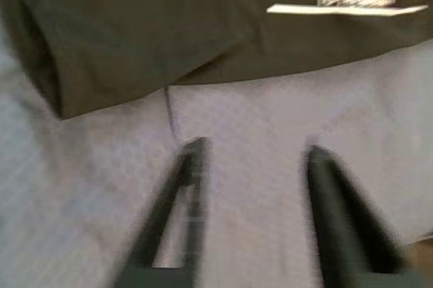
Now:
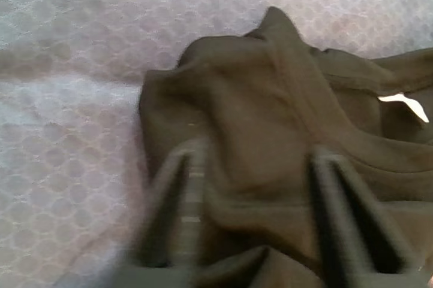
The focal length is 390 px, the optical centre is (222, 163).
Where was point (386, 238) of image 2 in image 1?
on the gripper
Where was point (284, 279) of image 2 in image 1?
out of view
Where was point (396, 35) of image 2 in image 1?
out of view
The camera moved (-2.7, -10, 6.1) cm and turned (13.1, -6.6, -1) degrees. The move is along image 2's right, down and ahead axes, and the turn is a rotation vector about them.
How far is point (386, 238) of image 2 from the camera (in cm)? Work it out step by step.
Match in image 1: it moves with the camera, so can't triangulate
Estimated depth ≈ 6.5 cm
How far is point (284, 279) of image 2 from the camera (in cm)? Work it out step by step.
Match in image 1: out of view, so can't triangulate
Estimated depth ≈ 10.7 cm
